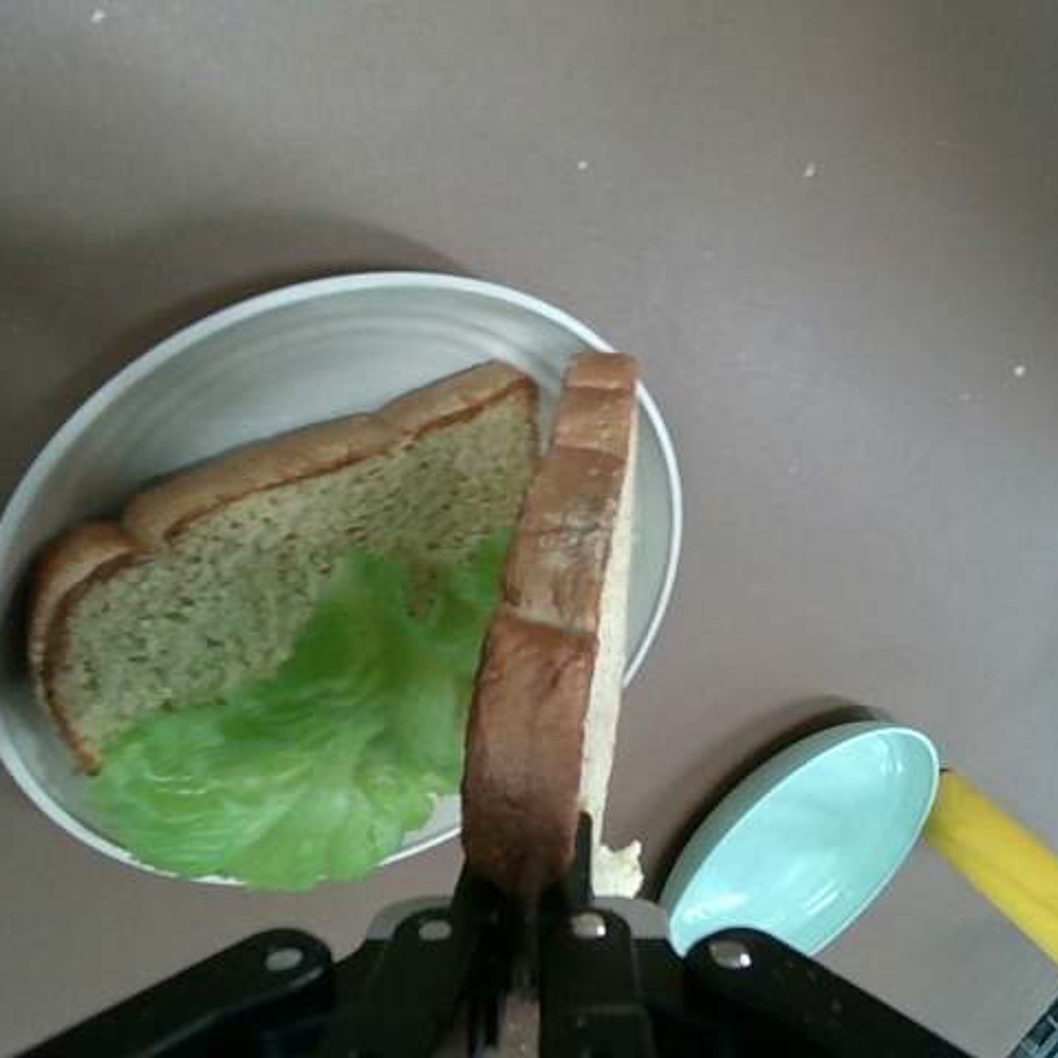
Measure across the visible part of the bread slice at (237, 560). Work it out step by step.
Physical size ≈ 14.5 cm
Endpoints: (33, 678), (536, 389)
Apparent size = √((536 - 33)² + (678 - 389)²) = 580 px
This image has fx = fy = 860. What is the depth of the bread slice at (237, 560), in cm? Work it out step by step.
Distance = focal length · physical size / apparent size = 860 · 14.5 / 580 = 21.5 cm
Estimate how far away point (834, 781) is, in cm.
48.3
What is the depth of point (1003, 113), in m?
0.315
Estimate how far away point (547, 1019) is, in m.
0.091
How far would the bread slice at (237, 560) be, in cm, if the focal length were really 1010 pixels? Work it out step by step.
Distance = focal length · physical size / apparent size = 1010 · 14.5 / 580 = 25.2 cm
